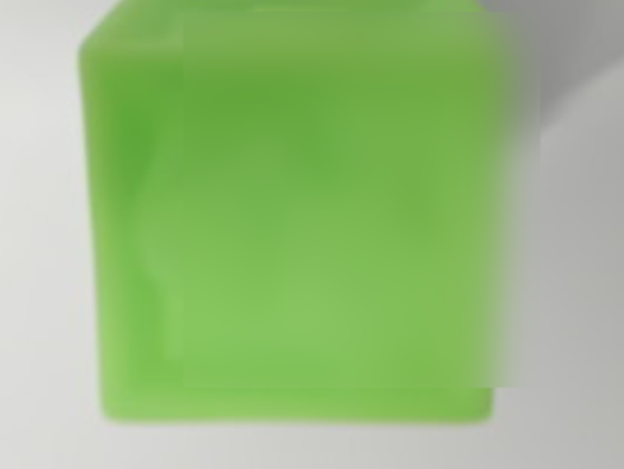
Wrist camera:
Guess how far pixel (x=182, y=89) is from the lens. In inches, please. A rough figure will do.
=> about 6 in
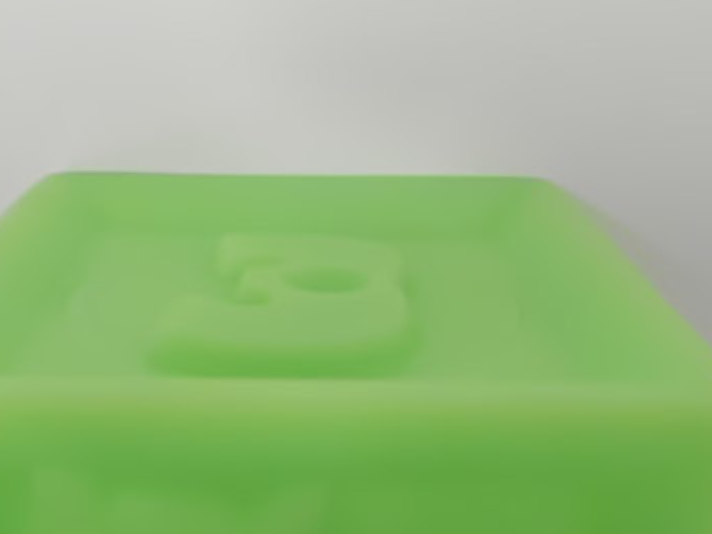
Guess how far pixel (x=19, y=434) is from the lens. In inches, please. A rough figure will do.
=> about 3 in
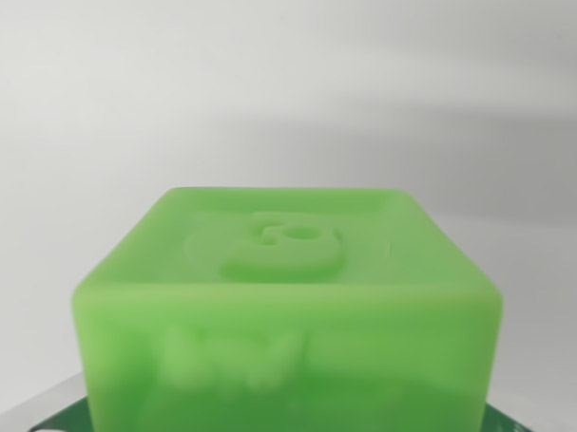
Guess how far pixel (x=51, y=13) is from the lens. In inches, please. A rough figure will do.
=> about 10 in
